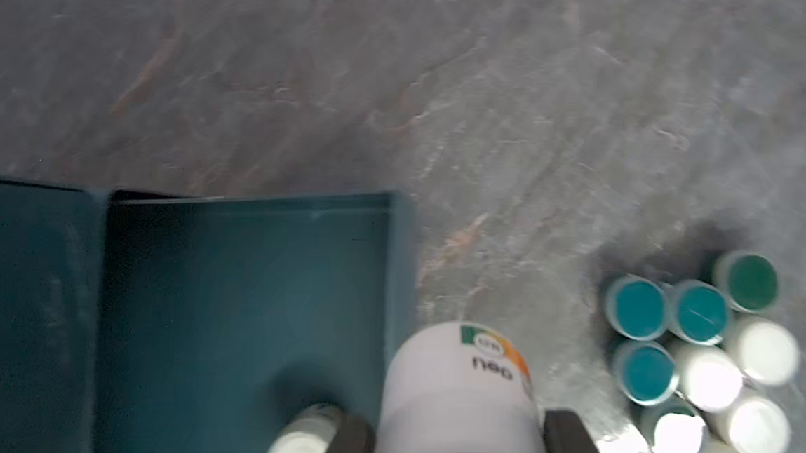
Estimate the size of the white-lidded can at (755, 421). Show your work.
Real span ≈ 3.3 cm
Edges: (735, 449), (772, 401)
Apparent span = √((772 - 735)² + (449 - 401)²) = 61 px
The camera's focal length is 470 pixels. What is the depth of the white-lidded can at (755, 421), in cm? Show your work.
Distance = focal length × real span / apparent span = 470 × 3.3 / 61 = 25.4 cm
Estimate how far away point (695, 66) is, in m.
0.317
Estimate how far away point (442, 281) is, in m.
0.316
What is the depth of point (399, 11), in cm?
33.8
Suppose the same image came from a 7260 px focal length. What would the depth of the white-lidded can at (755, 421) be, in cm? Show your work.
Distance = focal length × real span / apparent span = 7260 × 3.3 / 61 = 392.8 cm
